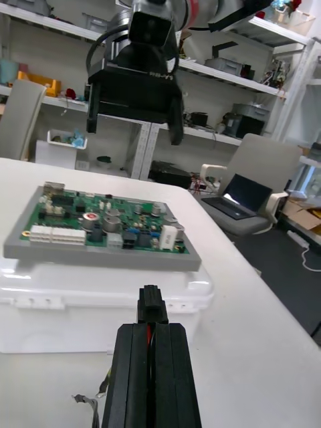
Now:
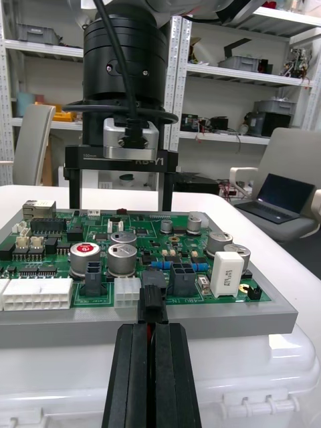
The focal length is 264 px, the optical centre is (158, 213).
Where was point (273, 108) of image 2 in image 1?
[249, 112]
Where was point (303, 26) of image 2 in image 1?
[286, 39]
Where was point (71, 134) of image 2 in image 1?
[53, 109]
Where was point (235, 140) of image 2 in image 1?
[211, 137]
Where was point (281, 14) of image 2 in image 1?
[268, 25]
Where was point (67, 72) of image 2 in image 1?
[54, 45]
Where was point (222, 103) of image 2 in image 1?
[204, 100]
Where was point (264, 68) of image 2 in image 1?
[246, 73]
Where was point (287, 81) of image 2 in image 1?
[265, 89]
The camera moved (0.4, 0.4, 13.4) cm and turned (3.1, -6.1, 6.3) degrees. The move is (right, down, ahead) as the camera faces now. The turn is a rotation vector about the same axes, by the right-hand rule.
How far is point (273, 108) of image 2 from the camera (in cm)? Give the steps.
Match in image 1: (249, 112)
Lens distortion: small
Without the rotation = (249, 112) rotated by (-3.1, 6.1, -6.3) degrees = (268, 113)
Shift in x = 268 - 273 = -5 px, too small to triangulate
Depth by eye ≈ 254.6 cm
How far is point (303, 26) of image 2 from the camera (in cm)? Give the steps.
Match in image 1: (286, 39)
Lens distortion: small
Without the rotation = (286, 39) rotated by (-3.1, 6.1, -6.3) degrees = (297, 35)
Shift in y = 35 - 26 = 9 px, too small to triangulate
Depth by eye ≈ 250.9 cm
